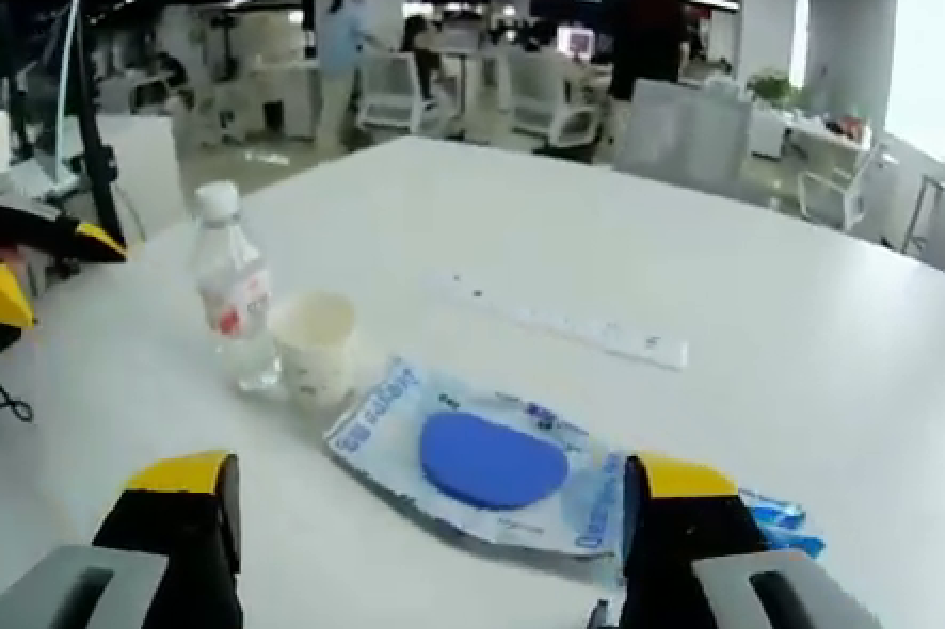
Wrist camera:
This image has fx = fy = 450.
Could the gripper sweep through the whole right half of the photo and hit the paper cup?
no
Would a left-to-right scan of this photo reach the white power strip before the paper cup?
no
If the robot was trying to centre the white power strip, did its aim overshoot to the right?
no
